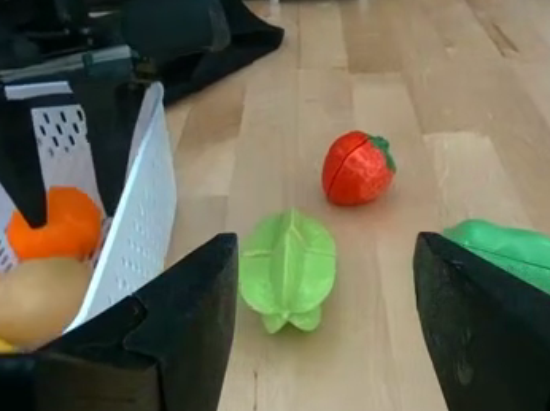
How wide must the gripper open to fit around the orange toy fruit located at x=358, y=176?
44 mm
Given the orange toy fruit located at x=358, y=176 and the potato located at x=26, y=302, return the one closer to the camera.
the potato
